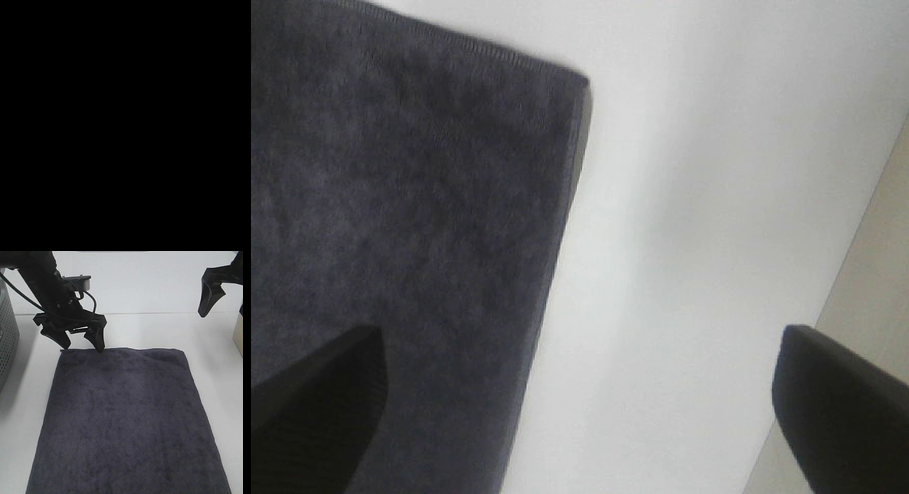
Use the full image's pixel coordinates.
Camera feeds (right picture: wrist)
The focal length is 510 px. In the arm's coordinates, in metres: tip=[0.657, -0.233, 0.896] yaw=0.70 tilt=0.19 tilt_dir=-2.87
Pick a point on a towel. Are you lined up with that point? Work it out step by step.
Towel: at (406, 206)
Where the gripper would land: (624, 206)
Offset right in the picture ≈ -0.120 m
Offset up in the picture ≈ -0.006 m
Picture right, in the arm's axes = (cos(yaw), sin(yaw)) = (cos(0.70), sin(0.70)) = (0.765, 0.644)
Picture up, in the arm's axes = (-sin(yaw), cos(yaw)) = (-0.644, 0.765)
Move = offset right · picture right + offset up · picture up = -0.120 · (0.765, 0.644) + (-0.006) · (-0.644, 0.765) = (-0.088, -0.082) m
Target = tip + move = (0.657, -0.233) + (-0.088, -0.082) = (0.569, -0.315) m
Distance to move = √((-0.088)² + (-0.082)²) = 0.120 m
Lined up (within 0.02 m)? 0.120 ≥ 0.02, so no
